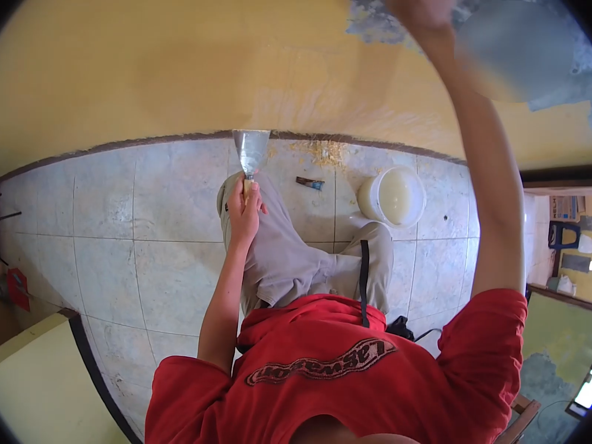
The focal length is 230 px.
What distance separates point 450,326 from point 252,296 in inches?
16.01

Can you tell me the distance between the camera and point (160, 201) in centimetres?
75.0

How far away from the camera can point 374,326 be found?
488mm

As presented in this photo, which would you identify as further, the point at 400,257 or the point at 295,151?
the point at 400,257

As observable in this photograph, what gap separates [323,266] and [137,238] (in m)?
0.716

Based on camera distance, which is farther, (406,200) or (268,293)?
(406,200)

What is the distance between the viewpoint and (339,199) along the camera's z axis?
2.776 feet

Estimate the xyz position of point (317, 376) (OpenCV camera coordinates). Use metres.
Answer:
(0.029, 0.206, 0.252)

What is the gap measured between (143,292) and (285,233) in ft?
2.266

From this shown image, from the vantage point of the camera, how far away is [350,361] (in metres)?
0.267

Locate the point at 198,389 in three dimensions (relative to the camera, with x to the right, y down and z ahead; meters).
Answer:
(-0.130, 0.226, 0.224)

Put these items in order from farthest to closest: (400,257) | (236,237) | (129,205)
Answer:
(400,257) → (129,205) → (236,237)

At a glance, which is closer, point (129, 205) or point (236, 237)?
point (236, 237)

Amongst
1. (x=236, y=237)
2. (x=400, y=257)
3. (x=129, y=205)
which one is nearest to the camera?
(x=236, y=237)

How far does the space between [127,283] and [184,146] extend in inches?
24.17

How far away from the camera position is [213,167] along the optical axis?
778 millimetres

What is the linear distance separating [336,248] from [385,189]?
29.2cm

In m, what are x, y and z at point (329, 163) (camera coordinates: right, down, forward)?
(0.127, -0.218, 0.828)

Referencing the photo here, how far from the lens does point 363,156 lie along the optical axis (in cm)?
86.3

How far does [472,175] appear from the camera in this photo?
0.220 meters

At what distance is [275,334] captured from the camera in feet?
1.262

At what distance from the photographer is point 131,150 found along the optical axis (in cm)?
73.9

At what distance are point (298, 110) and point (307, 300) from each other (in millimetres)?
483
